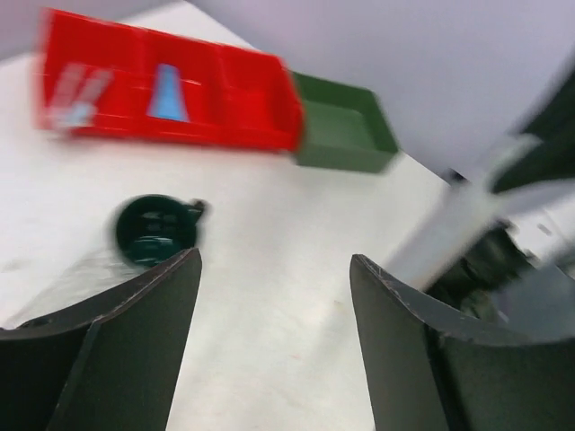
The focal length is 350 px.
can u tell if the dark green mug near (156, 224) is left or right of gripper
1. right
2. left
2. left

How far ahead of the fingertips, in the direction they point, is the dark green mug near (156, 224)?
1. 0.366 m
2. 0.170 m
2. 0.170 m

